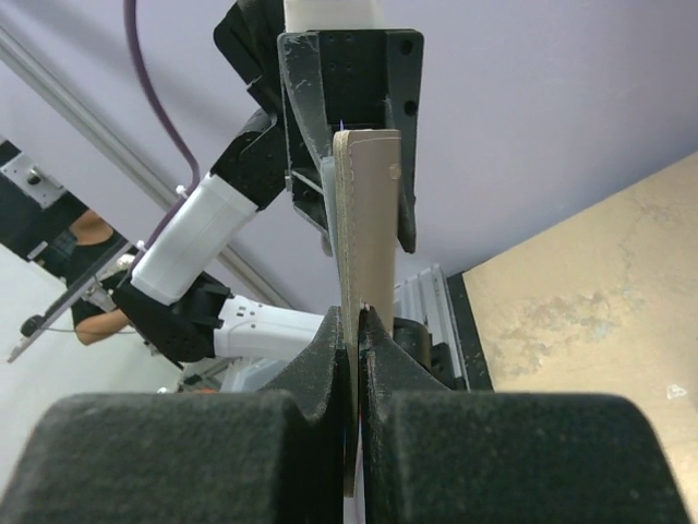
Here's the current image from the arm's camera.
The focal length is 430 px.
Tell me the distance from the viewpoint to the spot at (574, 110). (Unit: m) Depth: 0.634 meters.
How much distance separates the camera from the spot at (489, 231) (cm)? Close to 76.6 centimeters.
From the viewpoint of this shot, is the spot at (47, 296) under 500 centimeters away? Yes
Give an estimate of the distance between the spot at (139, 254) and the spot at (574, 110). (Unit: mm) It comes to 626 millimeters.
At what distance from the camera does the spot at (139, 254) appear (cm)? Maybe 44.9 centimeters.
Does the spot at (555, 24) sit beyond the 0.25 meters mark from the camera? Yes
